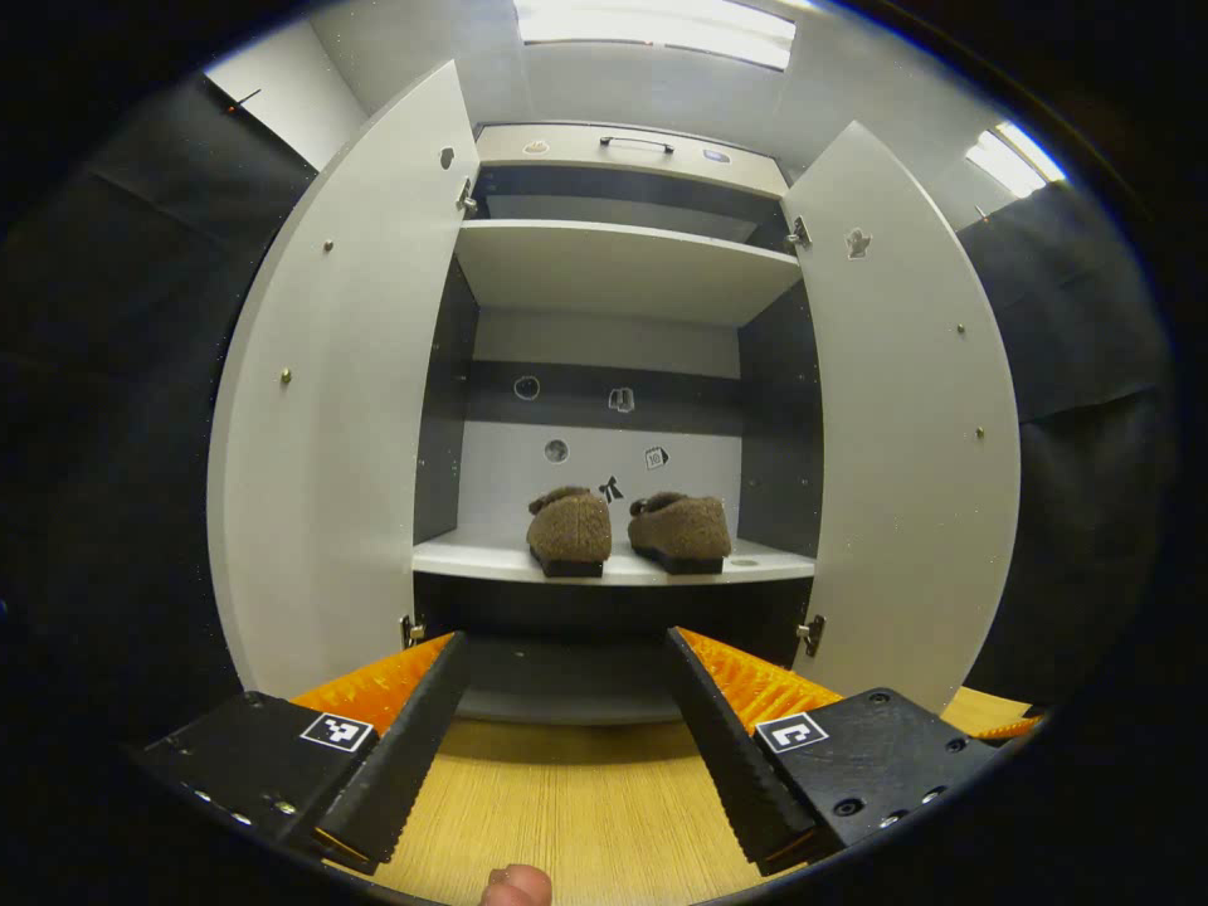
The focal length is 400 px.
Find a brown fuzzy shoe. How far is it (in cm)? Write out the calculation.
Pixel: (568, 532)
Opposite edges: (527, 532), (610, 532)
Size in pixels = 610 − 527 = 83 px
Real size ≈ 8.2 cm
Depth = focal length × real size ÷ size in pixels = 400 × 8.2 ÷ 83 = 39.5 cm
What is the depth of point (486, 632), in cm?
67.3
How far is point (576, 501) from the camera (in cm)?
36.9
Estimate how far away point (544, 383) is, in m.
0.716
